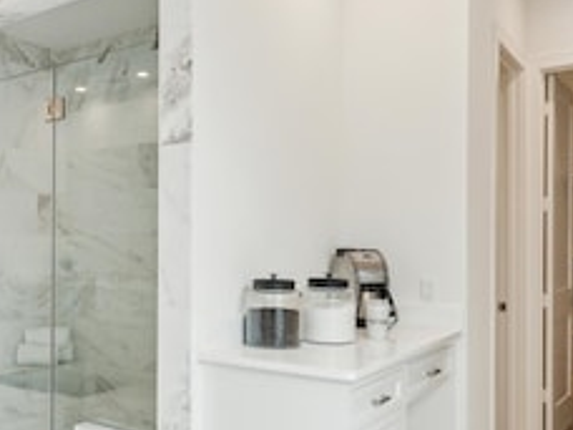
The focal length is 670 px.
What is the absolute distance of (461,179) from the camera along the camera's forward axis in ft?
10.7

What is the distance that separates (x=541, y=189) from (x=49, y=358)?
3.05m

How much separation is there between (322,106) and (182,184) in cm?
116

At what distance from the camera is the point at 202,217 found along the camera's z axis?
238 centimetres

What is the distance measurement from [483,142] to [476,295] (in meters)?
0.72

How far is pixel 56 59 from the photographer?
131 inches

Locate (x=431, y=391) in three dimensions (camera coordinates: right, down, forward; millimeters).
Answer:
(572, 762, 3107)

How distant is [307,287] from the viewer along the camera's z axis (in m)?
2.85

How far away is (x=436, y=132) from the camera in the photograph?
3.32 meters

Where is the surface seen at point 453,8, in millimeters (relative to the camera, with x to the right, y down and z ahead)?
(680, -906, 3309)

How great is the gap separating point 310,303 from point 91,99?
1509mm

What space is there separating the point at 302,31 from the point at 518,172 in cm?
187

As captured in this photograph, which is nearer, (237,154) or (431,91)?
(237,154)

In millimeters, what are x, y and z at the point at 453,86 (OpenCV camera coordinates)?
(684, -561, 3302)

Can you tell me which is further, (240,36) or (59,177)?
(59,177)

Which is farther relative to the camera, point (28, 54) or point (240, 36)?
point (28, 54)

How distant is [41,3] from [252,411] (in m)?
1.94

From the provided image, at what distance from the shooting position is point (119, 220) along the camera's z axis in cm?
308

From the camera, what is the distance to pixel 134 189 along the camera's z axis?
3029 mm

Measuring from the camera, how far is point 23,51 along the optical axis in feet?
11.1

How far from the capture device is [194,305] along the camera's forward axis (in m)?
2.34
